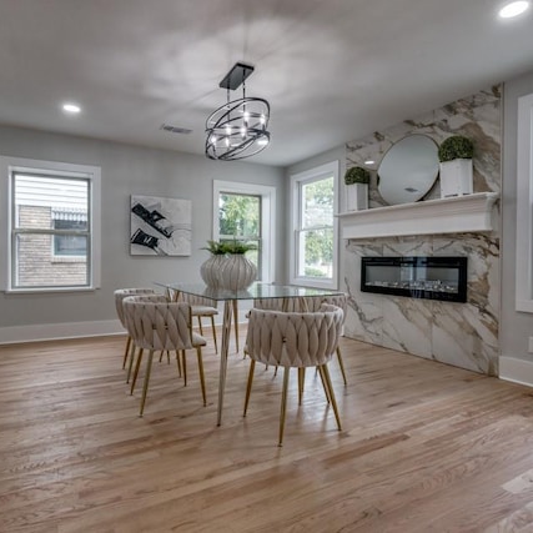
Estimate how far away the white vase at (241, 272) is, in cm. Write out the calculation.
Endpoints: (236, 253), (236, 292)
Real span: about 30.7 cm
Apparent span = 292 - 253 = 39 px
Focal length: about 370 px
Distance from the camera = focal length * real span / apparent span = 370 * 30.7 / 39 = 291.3 cm
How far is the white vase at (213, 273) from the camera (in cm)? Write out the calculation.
Endpoints: (212, 254), (212, 288)
Real span: about 27.1 cm
Apparent span = 288 - 254 = 34 px
Distance from the camera = focal length * real span / apparent span = 370 * 27.1 / 34 = 294.9 cm
